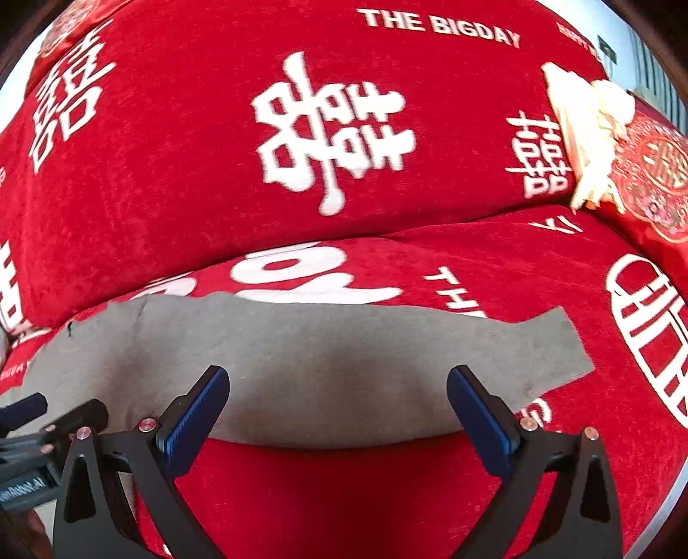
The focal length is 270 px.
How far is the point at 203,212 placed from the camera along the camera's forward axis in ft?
0.906

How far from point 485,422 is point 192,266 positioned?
1.228ft

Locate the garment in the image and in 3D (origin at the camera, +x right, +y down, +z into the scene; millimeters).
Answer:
(335,357), at (-1, 47, 192)

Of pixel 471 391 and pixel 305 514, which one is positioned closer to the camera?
pixel 471 391

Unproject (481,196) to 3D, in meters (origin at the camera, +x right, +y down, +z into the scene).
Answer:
(0.200, -0.134, 0.311)

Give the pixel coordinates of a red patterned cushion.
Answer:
[658, 181]

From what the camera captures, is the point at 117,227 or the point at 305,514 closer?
the point at 305,514

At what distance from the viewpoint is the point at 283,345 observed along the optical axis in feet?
0.670

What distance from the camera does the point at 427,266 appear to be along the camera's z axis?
0.985 ft

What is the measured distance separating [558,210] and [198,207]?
57.4 centimetres

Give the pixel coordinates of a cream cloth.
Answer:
(589, 125)

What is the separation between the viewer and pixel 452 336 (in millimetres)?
201

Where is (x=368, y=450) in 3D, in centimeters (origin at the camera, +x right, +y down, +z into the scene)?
(1.9, 9.5, 13.9)

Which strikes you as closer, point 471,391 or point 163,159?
point 471,391

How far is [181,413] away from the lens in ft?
0.237

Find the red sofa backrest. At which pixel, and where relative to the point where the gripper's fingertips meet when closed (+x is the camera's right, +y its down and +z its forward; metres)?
[180, 181], offset (-0.184, -0.167, 0.120)

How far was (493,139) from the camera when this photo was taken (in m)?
0.281

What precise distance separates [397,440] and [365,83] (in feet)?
1.196

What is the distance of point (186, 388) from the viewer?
17.4 centimetres

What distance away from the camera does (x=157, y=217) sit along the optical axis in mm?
264

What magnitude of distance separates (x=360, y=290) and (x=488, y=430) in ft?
0.657
